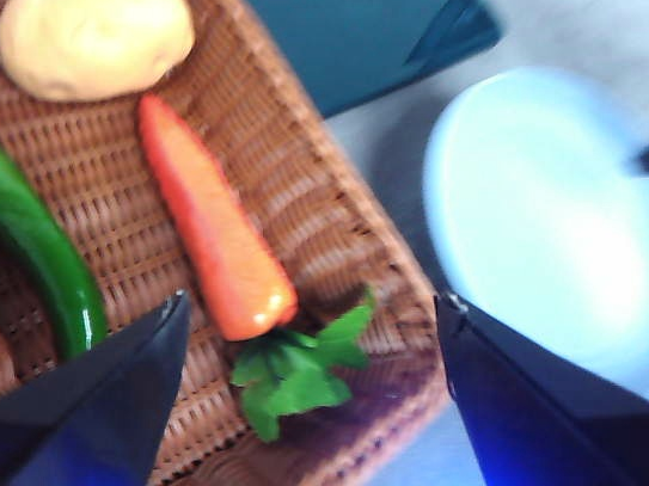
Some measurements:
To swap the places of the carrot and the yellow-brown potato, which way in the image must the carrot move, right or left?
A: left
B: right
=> A
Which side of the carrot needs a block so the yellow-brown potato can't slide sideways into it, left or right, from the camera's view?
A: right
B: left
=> B
